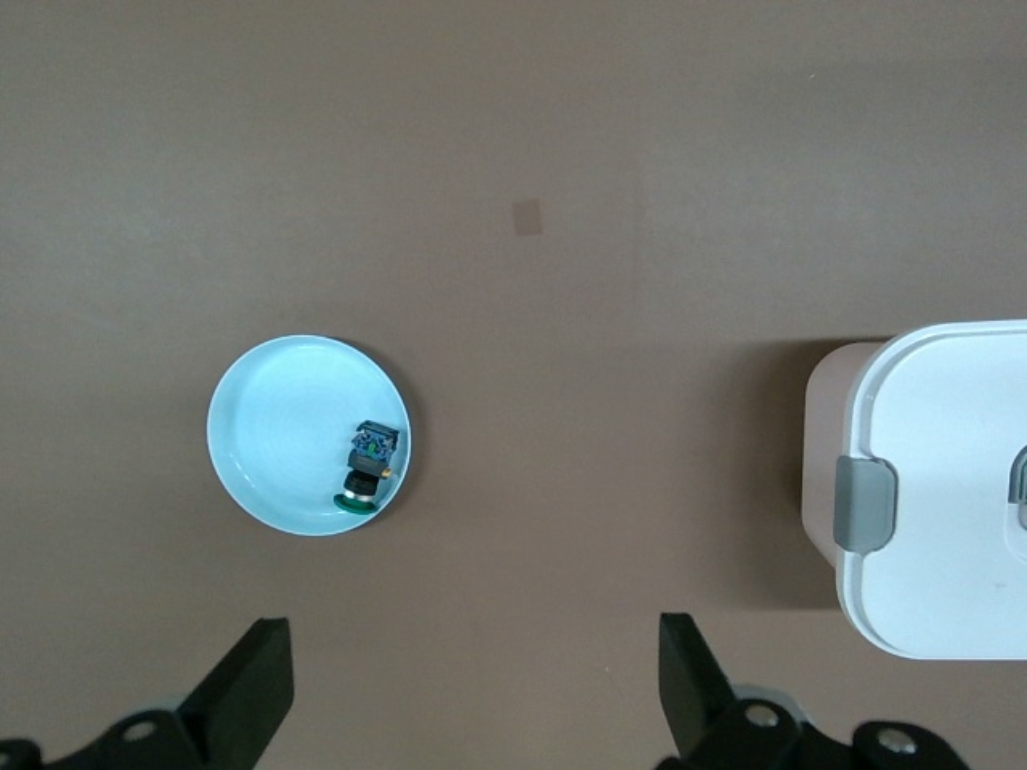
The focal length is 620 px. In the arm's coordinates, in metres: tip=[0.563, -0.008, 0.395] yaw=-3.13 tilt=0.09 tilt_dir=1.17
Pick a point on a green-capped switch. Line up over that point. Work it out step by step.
Green-capped switch: pixel (368, 469)
Spot straight below the gripper: (522, 387)
Gap right in the picture ≈ -0.135 m
Gap up in the picture ≈ -0.065 m
Picture right, in the arm's axes = (cos(yaw), sin(yaw)) = (cos(-3.13), sin(-3.13)) = (-1.000, -0.012)
Picture up, in the arm's axes = (-sin(yaw), cos(yaw)) = (0.012, -1.000)
Move = gap right × picture right + gap up × picture up = -0.135 × (-1.000, -0.012) + (-0.065) × (0.012, -1.000) = (0.134, 0.067) m
Goal = tip + move = (0.563, -0.008) + (0.134, 0.067) = (0.697, 0.059) m
Distance to move = √(0.134² + 0.067²) = 0.150 m
Lined up before moving (within 0.02 m)? 0.150 ≥ 0.02, so no
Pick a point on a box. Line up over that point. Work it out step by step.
Box: pixel (947, 483)
Spot straight below the gripper: (522, 387)
Gap right in the picture ≈ 0.286 m
Gap up in the picture ≈ -0.046 m
Picture right, in the arm's axes = (cos(yaw), sin(yaw)) = (cos(-3.13), sin(-3.13)) = (-1.000, -0.012)
Picture up, in the arm's axes = (-sin(yaw), cos(yaw)) = (0.012, -1.000)
Move = gap right × picture right + gap up × picture up = 0.286 × (-1.000, -0.012) + (-0.046) × (0.012, -1.000) = (-0.287, 0.043) m
Goal = tip + move = (0.563, -0.008) + (-0.287, 0.043) = (0.276, 0.035) m
Distance to move = √((-0.287)² + 0.043²) = 0.290 m
Lined up before moving (within 0.02 m)? 0.290 ≥ 0.02, so no
